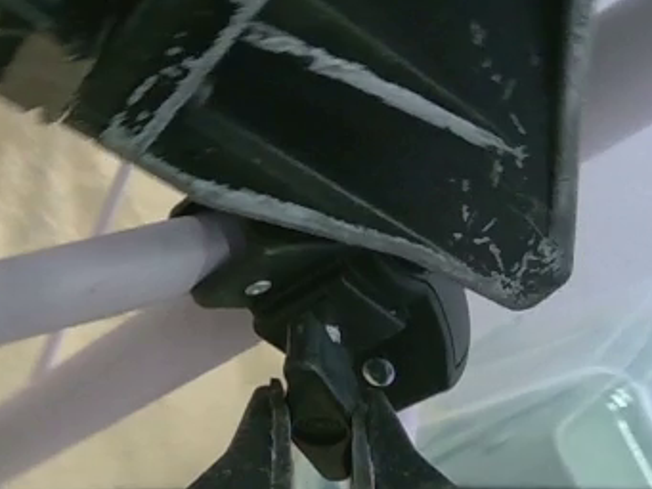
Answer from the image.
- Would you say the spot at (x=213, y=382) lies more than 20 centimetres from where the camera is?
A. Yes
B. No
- A. Yes
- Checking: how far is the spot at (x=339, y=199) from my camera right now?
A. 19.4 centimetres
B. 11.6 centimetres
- B. 11.6 centimetres
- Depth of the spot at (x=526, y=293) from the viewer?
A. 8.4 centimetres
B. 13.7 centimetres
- B. 13.7 centimetres
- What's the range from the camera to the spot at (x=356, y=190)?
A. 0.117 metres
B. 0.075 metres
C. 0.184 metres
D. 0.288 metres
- A. 0.117 metres
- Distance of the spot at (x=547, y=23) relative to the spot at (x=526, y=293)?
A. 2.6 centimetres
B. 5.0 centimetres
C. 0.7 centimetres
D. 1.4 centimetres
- B. 5.0 centimetres
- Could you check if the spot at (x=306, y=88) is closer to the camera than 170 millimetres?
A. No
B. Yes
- B. Yes
